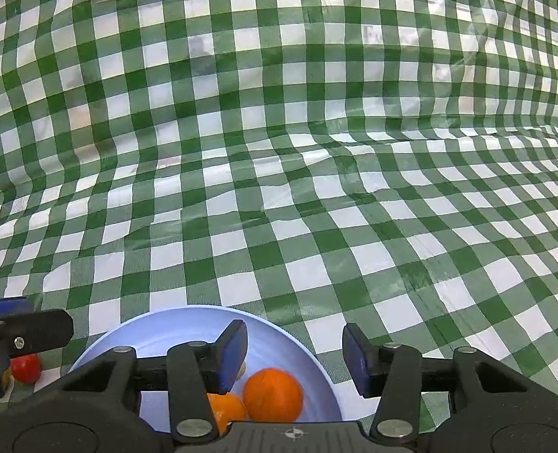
Input: From the camera, how far is the orange at <273, 395>? Roughly is fine. Tell me briefly.
Output: Maybe 18 centimetres.
Input: distance camera the pale blue plate at <326, 380>
Roughly is fine. Tell me briefly.
Output: About 19 centimetres from the camera.
Input: Can you tell me whether point <552, 43> or point <176, 19> is closer to the camera? Answer in a sentence.
Output: That would be point <176, 19>.
Input: Along the viewing direction, how far away is point <417, 53>? Roughly is fine. Answer in a sentence.
Output: Its depth is about 45 centimetres.
Input: Say whether point <462, 28> sits closer to the lens than point <503, 103> does.
Output: yes
Input: How much more remote from the camera is point <366, 226> than point <174, 291>? Roughly is fine. Tell me briefly.
Output: Something like 5 centimetres.
